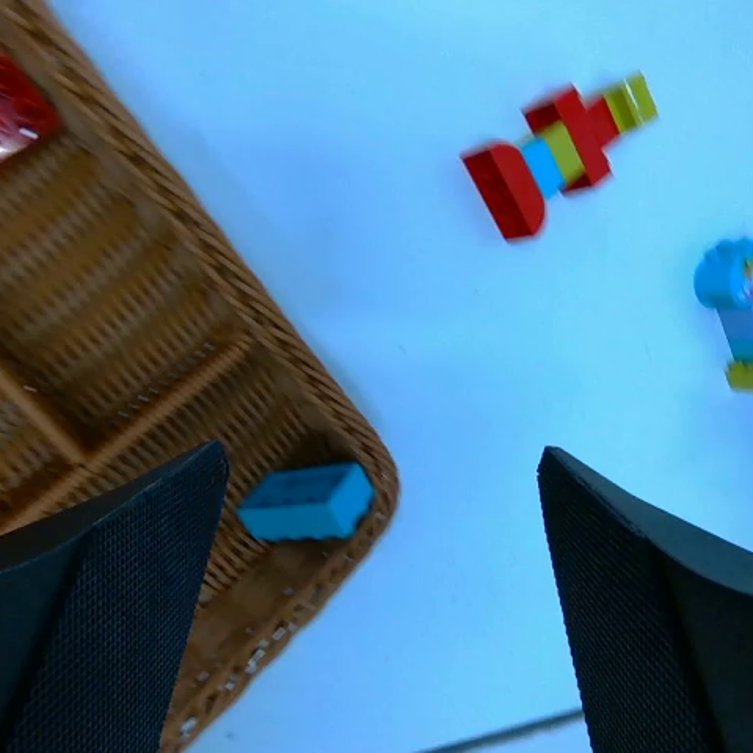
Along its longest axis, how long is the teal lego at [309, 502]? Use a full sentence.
The longest side of the teal lego at [309, 502] is approximately 71 mm.
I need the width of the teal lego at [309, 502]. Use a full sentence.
The span of the teal lego at [309, 502] from edge to edge is 37 mm.
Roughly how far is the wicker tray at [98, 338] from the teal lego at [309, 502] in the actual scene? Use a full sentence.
The wicker tray at [98, 338] and the teal lego at [309, 502] sit about 131 mm from each other.
